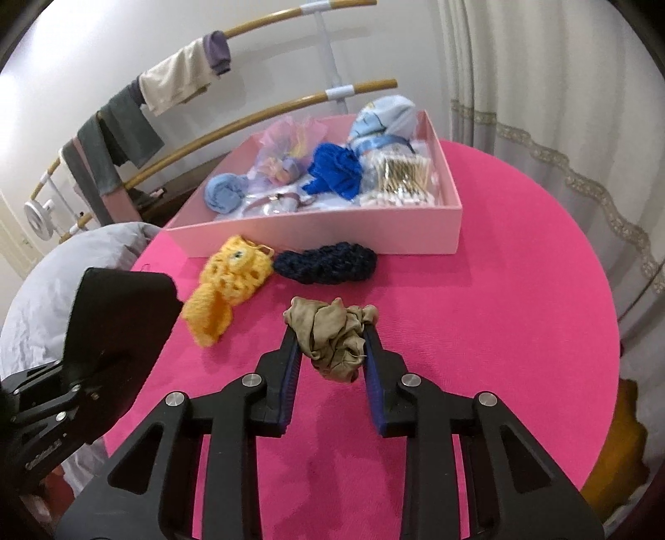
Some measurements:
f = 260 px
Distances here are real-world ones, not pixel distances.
The distance separating the spot at <516, 180> and the spot at <224, 367> is roughly three hundred forty-one millimetres.
Taking depth into account, the spot at <423, 116> and the spot at <203, 94> are one thousand three hundred eighteen millimetres apart.
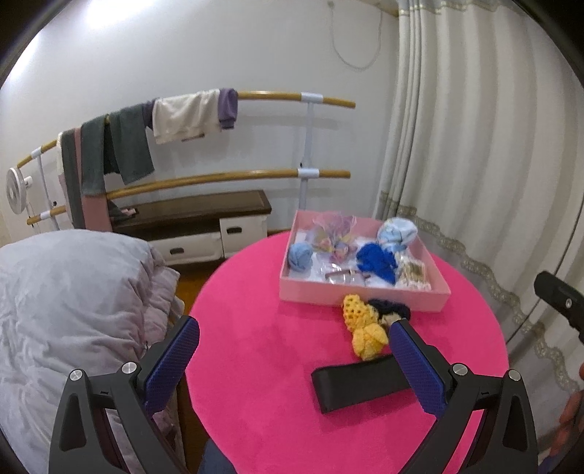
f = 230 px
The distance separating the spot at <464, 347> and the spot at <346, 256> is roughly three hundred thirty-five millimetres.
Taking depth into account, the spot at <449, 282> and the spot at <430, 274> are ninety-four millimetres apart.
